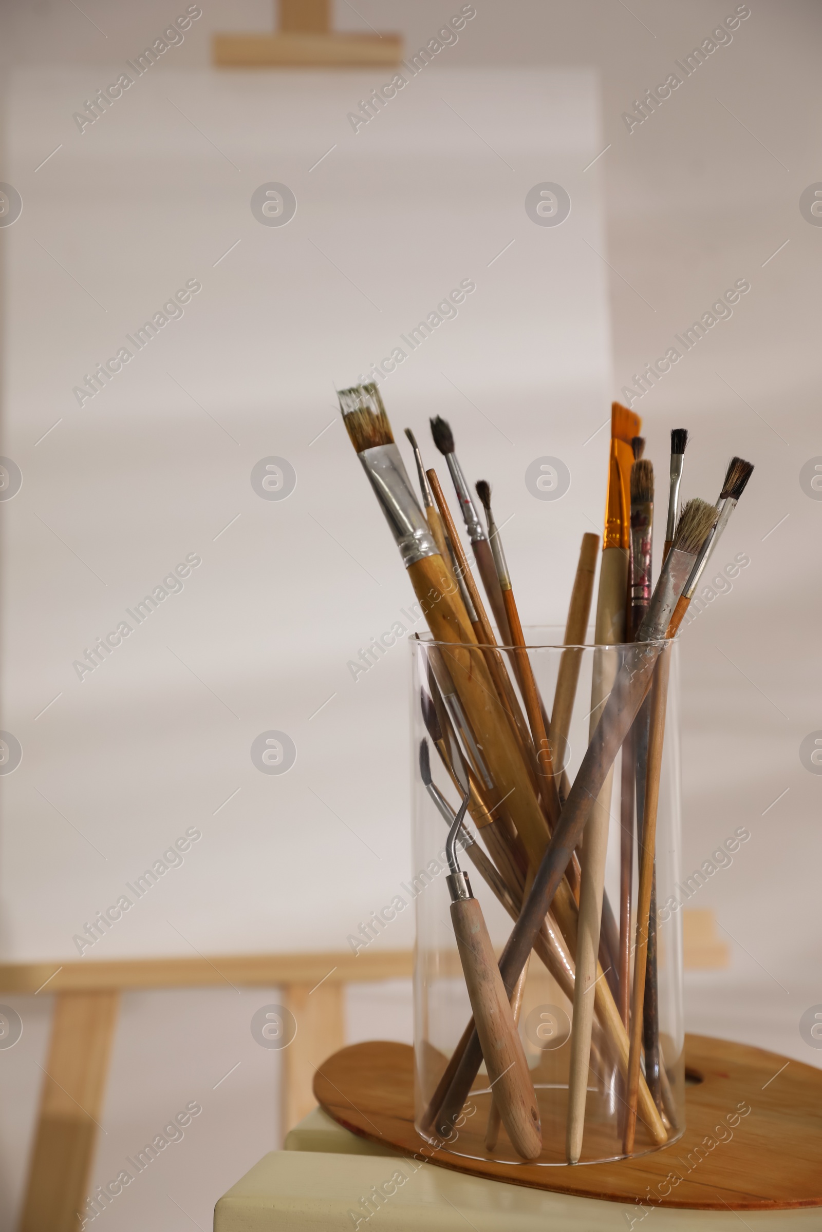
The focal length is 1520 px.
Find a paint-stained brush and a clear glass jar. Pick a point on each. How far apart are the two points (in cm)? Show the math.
Paint-stained brush: at (472, 526), depth ≈ 61.1 cm
Clear glass jar: at (542, 976), depth ≈ 57.1 cm
Gap across the image ≈ 17.3 cm
Depth gap = 61.1 - 57.1 = 4.0 cm
Straight-line distance = √(gap across the image² + depth gap²) = √(17.3² + 4.0²) = 17.8 cm
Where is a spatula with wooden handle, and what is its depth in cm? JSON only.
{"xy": [489, 996], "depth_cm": 55.5}
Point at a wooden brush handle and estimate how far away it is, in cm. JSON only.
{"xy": [645, 887], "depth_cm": 56.9}
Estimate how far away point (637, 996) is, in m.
0.57
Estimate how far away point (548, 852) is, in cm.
55.9
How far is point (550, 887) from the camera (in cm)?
55.8
